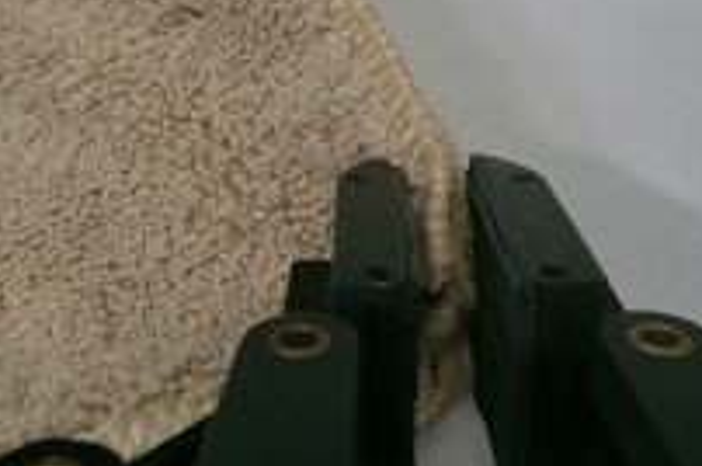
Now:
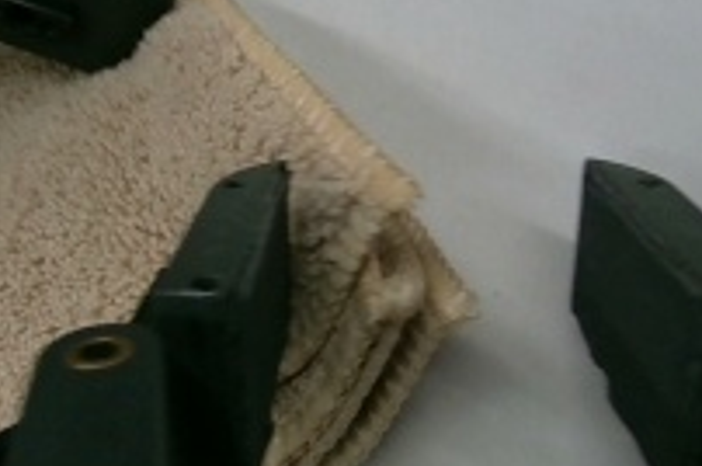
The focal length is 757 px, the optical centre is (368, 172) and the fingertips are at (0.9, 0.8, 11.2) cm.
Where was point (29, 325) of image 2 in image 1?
[85, 255]
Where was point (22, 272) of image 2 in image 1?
[78, 200]
